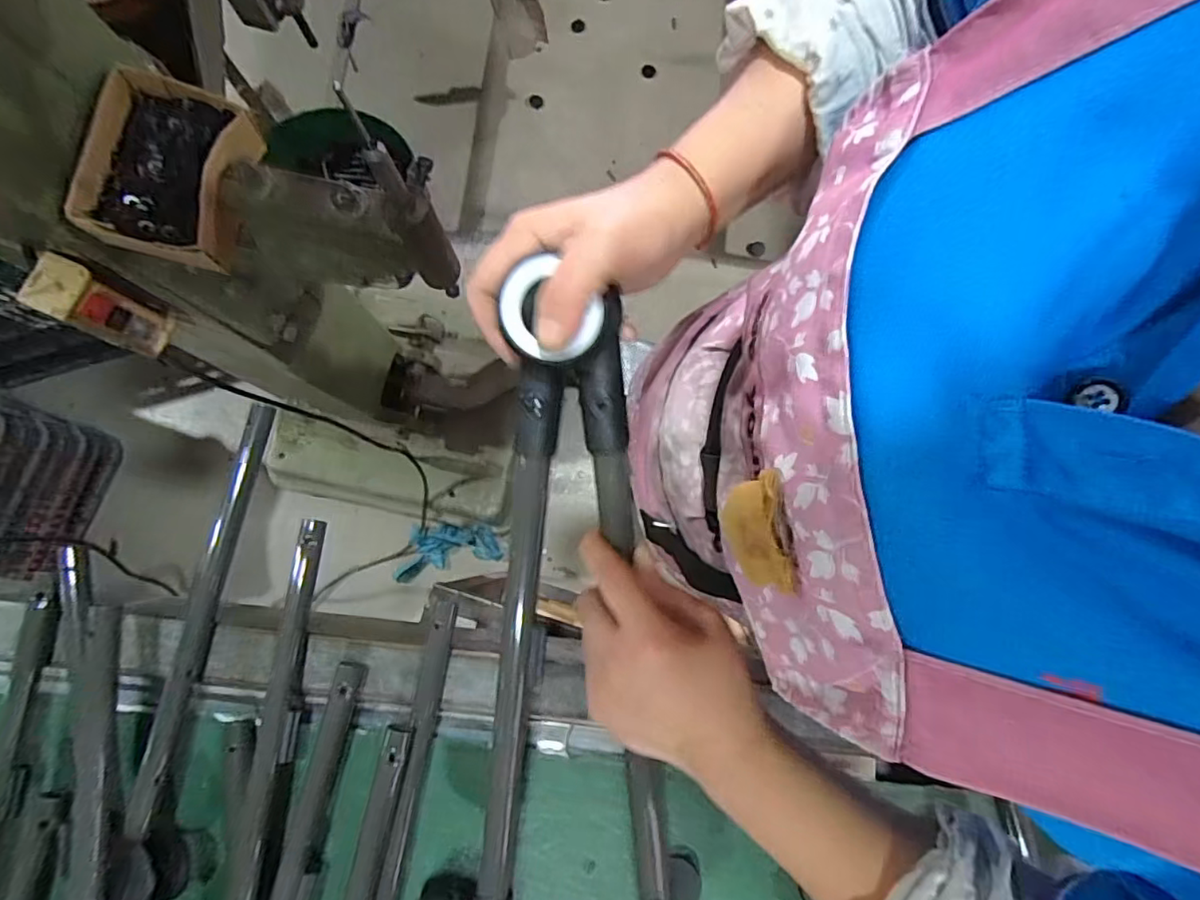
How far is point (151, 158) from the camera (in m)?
0.442
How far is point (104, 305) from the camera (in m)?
0.516
